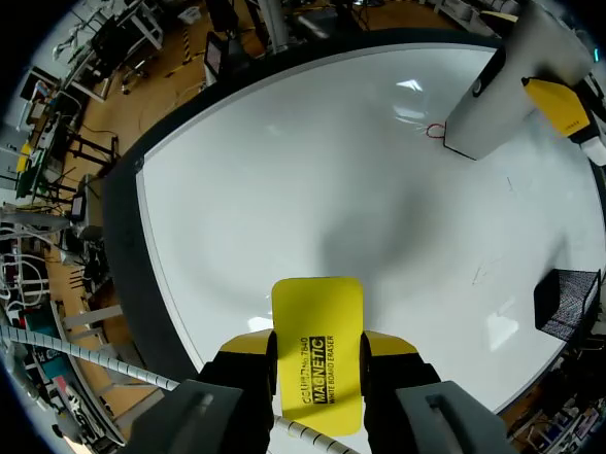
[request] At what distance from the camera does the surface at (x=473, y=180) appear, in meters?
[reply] ~0.182 meters
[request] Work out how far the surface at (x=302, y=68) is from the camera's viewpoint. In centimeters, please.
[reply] ~22.5 centimeters
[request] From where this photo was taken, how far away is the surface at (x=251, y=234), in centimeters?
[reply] ~21.1 centimeters
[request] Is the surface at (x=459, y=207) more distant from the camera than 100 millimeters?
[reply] yep
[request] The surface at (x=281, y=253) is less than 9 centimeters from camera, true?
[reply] nope
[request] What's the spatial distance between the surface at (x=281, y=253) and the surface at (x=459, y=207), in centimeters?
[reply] ~18.8 centimeters
